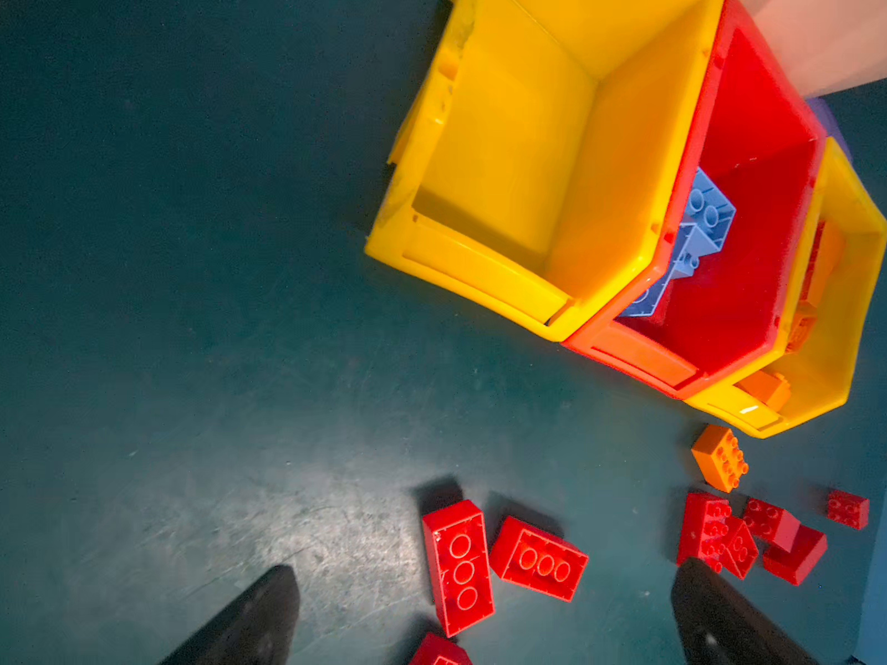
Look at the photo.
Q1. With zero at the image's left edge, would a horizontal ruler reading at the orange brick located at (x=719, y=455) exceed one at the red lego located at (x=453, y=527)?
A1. Yes

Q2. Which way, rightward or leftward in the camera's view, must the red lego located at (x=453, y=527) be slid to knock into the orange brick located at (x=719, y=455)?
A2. Rightward

